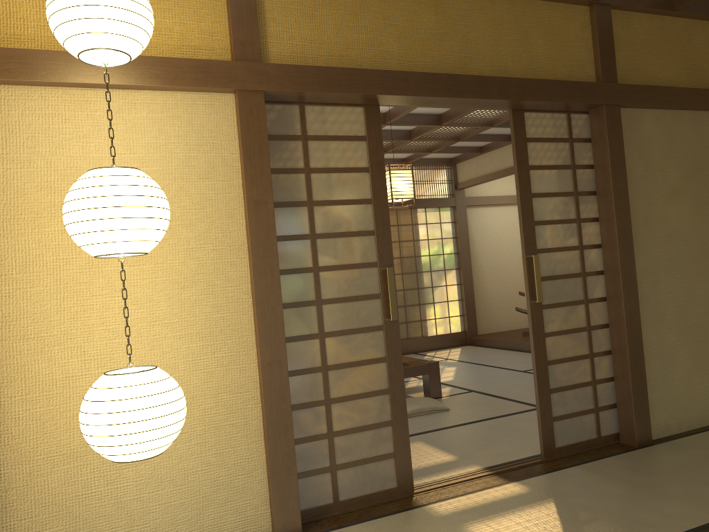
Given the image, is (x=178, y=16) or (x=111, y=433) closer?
(x=111, y=433)

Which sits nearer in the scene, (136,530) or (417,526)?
(136,530)

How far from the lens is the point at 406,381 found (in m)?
7.03

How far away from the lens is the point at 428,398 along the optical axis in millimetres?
5582

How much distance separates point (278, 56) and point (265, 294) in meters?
1.24

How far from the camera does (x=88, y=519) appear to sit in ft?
8.94

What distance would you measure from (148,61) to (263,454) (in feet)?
6.44

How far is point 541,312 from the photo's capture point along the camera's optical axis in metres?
3.92

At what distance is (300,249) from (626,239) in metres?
2.20

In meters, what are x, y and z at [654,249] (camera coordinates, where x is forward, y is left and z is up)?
(4.19, -2.05, 0.12)

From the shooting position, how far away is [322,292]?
3.36 m

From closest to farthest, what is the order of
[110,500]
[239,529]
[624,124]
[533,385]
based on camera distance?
[110,500]
[239,529]
[624,124]
[533,385]

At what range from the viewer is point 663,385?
164 inches

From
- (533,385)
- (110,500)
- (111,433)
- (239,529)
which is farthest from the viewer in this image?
(533,385)

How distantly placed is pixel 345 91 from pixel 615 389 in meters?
2.64

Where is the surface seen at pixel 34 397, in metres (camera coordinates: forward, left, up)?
(2.66, 1.39, -0.57)

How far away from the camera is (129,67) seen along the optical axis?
2.82 metres

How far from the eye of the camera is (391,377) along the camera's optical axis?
3.48 meters

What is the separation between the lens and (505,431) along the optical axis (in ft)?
15.1

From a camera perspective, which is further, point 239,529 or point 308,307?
point 308,307

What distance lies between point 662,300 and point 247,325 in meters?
2.87

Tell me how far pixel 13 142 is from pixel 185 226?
2.66ft

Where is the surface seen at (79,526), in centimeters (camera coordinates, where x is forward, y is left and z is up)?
(271, 121, -115)
